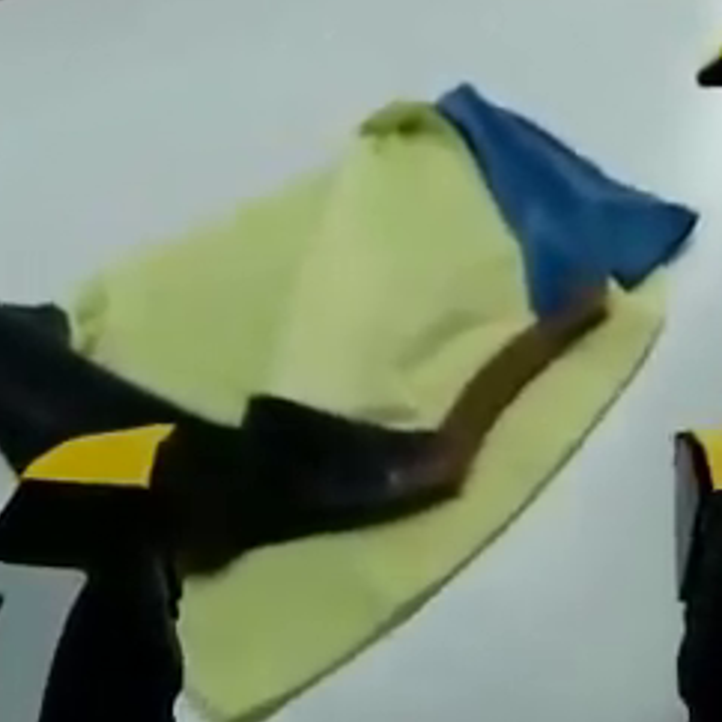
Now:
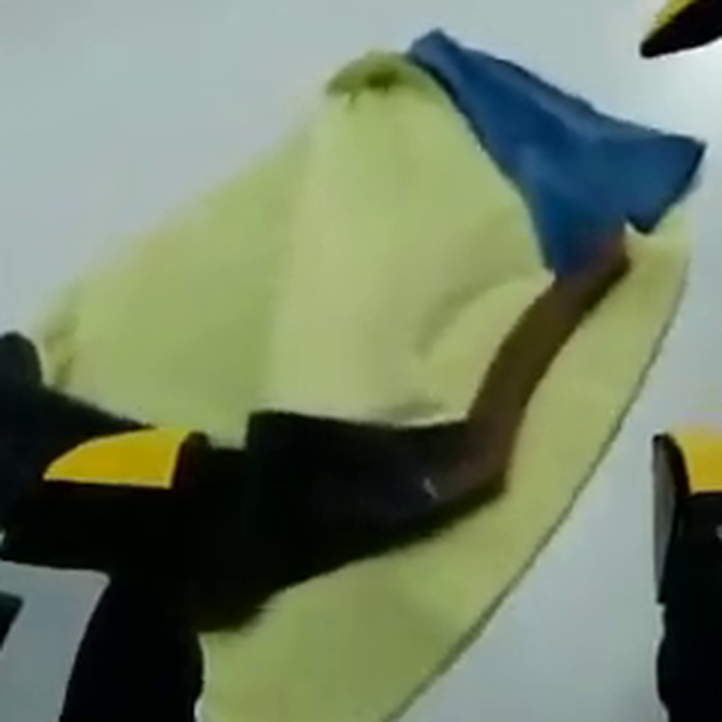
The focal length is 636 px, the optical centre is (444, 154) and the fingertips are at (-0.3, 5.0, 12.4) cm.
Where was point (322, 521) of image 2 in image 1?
[298, 495]
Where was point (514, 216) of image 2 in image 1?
[509, 262]
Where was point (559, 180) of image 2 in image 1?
[556, 235]
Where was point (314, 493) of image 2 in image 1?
[295, 473]
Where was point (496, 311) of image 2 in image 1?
[478, 343]
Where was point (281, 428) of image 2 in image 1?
[276, 413]
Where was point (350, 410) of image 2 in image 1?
[339, 406]
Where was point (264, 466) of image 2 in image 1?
[256, 443]
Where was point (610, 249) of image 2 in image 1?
[591, 300]
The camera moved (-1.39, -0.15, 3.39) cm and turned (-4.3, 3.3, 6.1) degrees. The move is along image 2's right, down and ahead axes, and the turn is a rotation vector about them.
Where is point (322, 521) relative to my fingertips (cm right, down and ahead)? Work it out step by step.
In image 1: (298, 495)
Lens distortion: large, but it has little effect on this depth
With the camera's turn undone = (298, 495) rotated by (4.3, -3.3, -6.1) degrees = (299, 455)
Disparity in y = 455 - 521 = -66 px
Pixels from centre = 455 - 154 = 301 px
Depth = (focal length · move down - pixels from centre · move ahead) / disparity = (636 · (-0.15) - 301 · 3.39) / (-66) = (-95.4 - 1020.39) / (-66) = -1115.79 / (-66) = 16.9 cm
Right of the camera ≈ -3.8 cm
Down from the camera ≈ 11.2 cm
From the fingertips = (right, down, depth) - fingertips = (-3.8, 11.2, 16.9) - (-0.3, 5.0, 12.4) = (-3.5, 6.2, 4.5) cm
Is that point where the fingertips would close? no
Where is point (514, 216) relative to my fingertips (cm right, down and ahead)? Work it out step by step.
In image 1: (509, 262)
Lens distortion: small
With the camera's turn undone = (509, 262) rotated by (4.3, -3.3, -6.1) degrees = (480, 208)
Disparity in x = 480 - 514 = -34 px
Pixels from centre = 480 - 444 = 36 px
Depth = (focal length · move right - pixels from centre · move ahead) / disparity = (636 · (-1.39) - 36 · 3.39) / (-34) = (-884.04 - 122.04) / (-34) = -1006.08 / (-34) = 29.6 cm
Right of the camera = (x - centre x) · depth / focal length = (514 - 444) · 29.6 / 636 = 3.3 cm
Down from the camera = (y - centre y) · depth / focal length = (216 - 154) · 29.6 / 636 = 2.9 cm
From the fingertips = (right, down, depth) - fingertips = (3.3, 2.9, 29.6) - (-0.3, 5.0, 12.4) = (3.6, -2.1, 17.2) cm
Is that point where the fingertips would close? no
